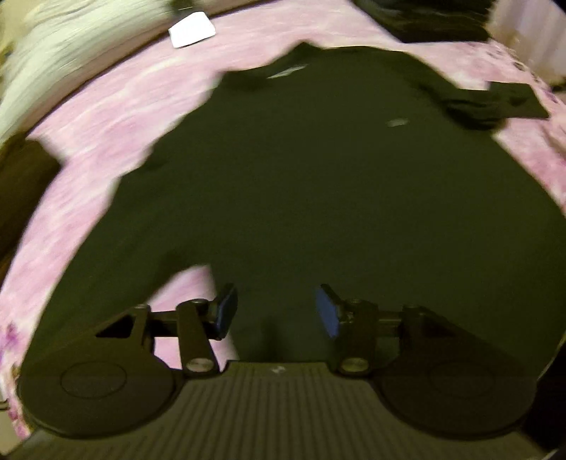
Give the pixel coordinates of the white card. Write 'can't see it' for anything that's not in the picture.
=> (x=192, y=30)
What is the distance between the surface at (x=322, y=343) and the surface at (x=124, y=95), measured point to point?
=> Just about 52.9 centimeters.
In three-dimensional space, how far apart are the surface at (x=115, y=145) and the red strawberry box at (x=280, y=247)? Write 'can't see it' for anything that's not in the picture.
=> can't see it
At which pixel can you see a pink floral bedspread, and how far away, in centimetres? Write 'can't see it' for anything that's not in the picture.
=> (x=117, y=117), 37.6 centimeters
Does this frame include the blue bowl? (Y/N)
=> N
dark green long-sleeved shirt visible? (Y/N)
=> Y
